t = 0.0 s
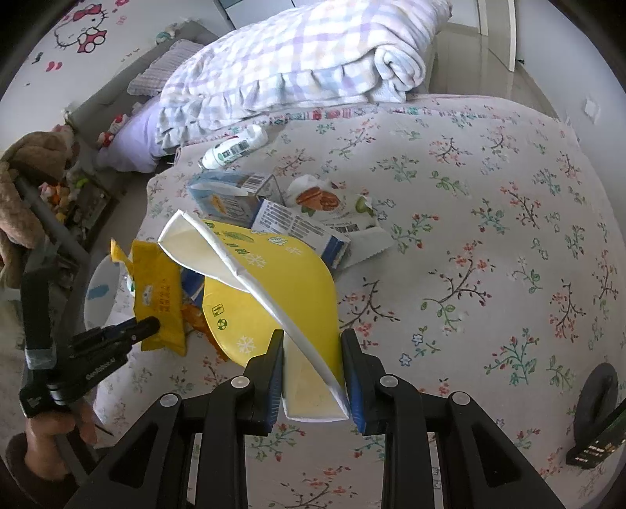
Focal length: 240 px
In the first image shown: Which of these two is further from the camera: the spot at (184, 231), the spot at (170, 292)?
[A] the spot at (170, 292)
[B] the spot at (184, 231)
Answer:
[A] the spot at (170, 292)
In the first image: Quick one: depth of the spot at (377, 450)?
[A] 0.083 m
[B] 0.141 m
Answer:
[B] 0.141 m
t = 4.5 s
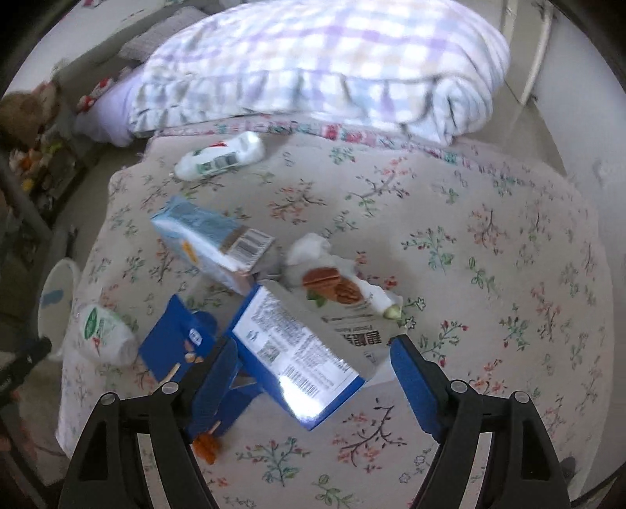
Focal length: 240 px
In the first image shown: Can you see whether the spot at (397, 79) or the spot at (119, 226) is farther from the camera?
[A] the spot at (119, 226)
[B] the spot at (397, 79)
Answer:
[A] the spot at (119, 226)
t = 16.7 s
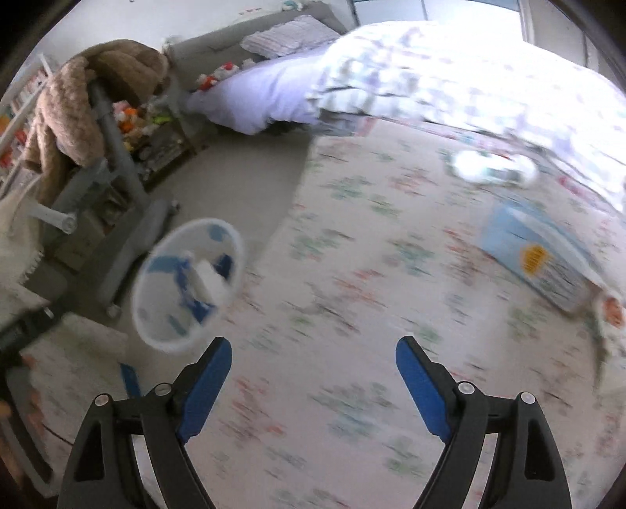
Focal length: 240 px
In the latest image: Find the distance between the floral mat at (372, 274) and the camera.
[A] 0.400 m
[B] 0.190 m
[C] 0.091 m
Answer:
[B] 0.190 m
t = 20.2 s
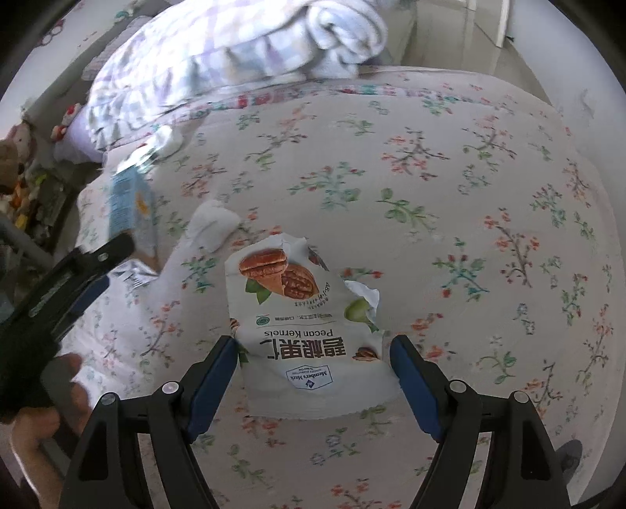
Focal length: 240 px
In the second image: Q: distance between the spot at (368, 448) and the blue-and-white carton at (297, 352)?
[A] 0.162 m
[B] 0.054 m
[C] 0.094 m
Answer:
[C] 0.094 m
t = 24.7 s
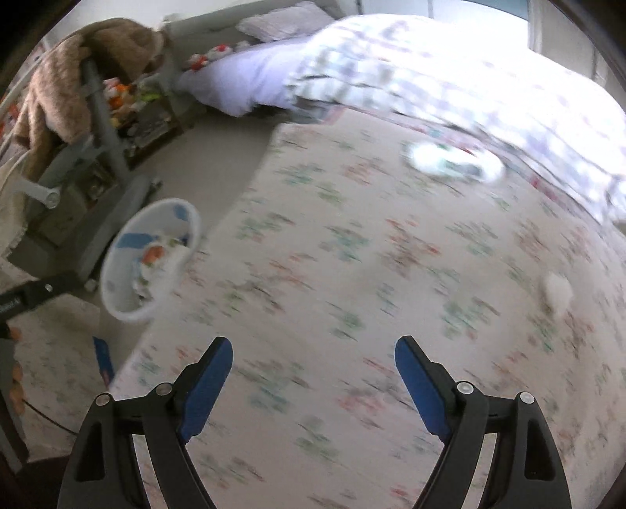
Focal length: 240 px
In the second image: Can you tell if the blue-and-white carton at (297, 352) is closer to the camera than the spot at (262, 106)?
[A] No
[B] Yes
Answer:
[B] Yes
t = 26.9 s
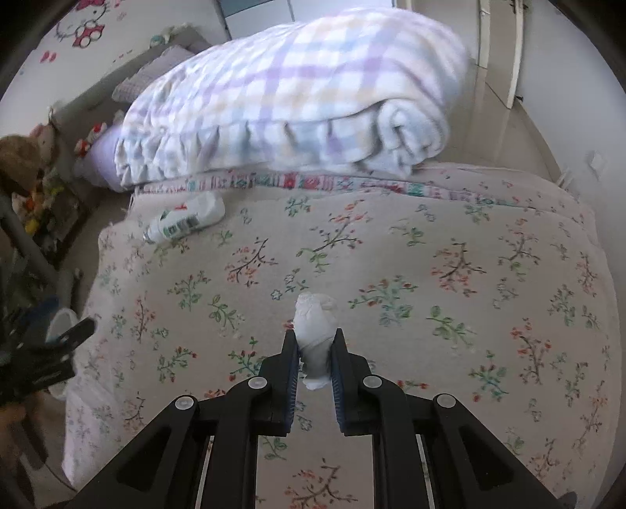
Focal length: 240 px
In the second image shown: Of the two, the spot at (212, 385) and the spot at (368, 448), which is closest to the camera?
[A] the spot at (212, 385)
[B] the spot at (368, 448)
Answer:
[A] the spot at (212, 385)
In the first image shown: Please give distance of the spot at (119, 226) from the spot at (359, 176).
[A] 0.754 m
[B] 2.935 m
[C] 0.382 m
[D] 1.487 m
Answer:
[D] 1.487 m
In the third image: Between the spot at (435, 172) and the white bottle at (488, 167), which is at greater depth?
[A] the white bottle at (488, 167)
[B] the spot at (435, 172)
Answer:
[B] the spot at (435, 172)
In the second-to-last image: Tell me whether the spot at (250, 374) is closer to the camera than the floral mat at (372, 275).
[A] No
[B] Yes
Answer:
[B] Yes
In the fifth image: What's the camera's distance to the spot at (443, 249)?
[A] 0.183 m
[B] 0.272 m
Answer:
[A] 0.183 m
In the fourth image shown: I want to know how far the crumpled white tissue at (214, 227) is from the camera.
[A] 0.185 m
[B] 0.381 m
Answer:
[A] 0.185 m
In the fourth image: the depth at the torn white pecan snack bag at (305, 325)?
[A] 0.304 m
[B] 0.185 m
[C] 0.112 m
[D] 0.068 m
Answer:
[C] 0.112 m
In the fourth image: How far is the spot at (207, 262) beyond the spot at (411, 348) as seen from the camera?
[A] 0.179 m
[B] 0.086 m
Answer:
[B] 0.086 m
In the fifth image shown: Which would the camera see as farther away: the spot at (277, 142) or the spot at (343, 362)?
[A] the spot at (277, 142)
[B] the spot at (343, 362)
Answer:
[A] the spot at (277, 142)
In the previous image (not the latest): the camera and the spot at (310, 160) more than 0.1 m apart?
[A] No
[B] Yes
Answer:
[B] Yes
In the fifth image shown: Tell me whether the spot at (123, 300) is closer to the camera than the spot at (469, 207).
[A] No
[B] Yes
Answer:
[A] No
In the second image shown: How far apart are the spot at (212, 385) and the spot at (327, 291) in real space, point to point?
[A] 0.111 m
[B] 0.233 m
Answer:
[A] 0.111 m
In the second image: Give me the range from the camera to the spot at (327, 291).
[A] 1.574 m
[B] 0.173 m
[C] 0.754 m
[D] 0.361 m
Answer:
[B] 0.173 m
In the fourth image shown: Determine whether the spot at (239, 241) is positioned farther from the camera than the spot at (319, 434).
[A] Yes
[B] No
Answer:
[A] Yes
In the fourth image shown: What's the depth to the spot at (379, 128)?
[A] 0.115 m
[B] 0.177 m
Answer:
[B] 0.177 m
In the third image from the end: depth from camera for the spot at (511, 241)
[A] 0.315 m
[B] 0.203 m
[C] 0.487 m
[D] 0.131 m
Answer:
[D] 0.131 m
